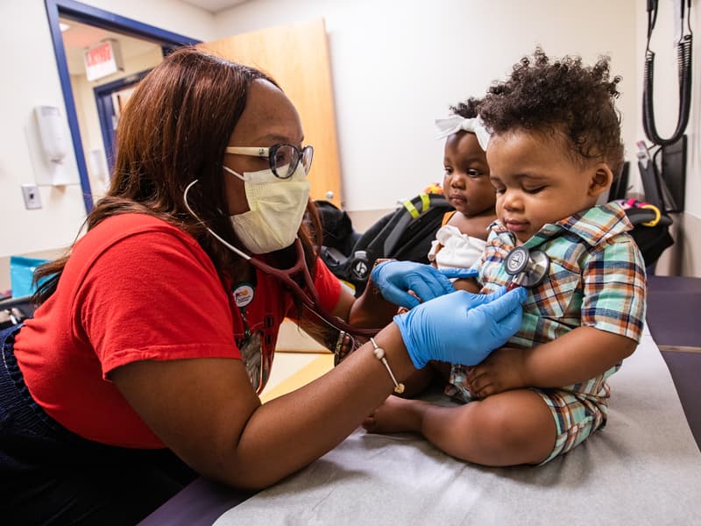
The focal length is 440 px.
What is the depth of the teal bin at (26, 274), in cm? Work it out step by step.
Endpoints: (23, 256), (23, 297)
Real size: about 18.7 cm
Apparent size = 297 - 256 = 41 px
Distance from the camera = focal length * real size / apparent size = 440 * 18.7 / 41 = 200.7 cm
